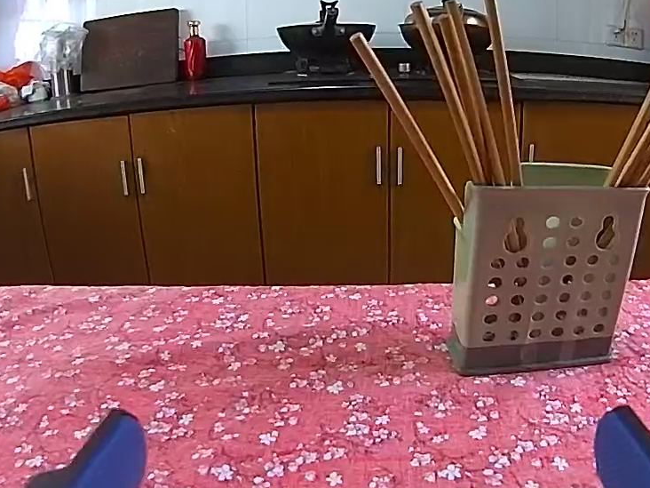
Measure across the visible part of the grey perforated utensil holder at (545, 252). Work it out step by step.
Real size ≈ 15.3 cm
Edge pixels: (541, 368), (555, 164)
Size in the image = √((555 − 541)² + (368 − 164)²) = 204 px
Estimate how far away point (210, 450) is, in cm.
30.3
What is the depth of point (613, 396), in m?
0.352
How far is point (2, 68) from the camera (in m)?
1.878
